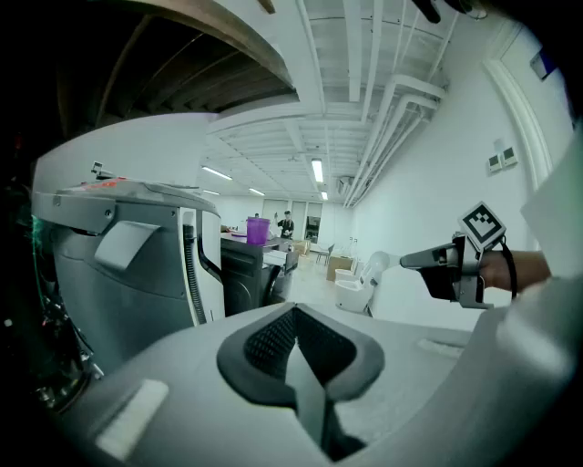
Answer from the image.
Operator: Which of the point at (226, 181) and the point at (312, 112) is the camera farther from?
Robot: Between the point at (226, 181) and the point at (312, 112), the one lying at greater depth is the point at (226, 181).
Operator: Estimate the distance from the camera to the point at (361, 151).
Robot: The depth of the point at (361, 151) is 226 cm.
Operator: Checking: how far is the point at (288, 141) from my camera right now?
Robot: The depth of the point at (288, 141) is 241 cm.
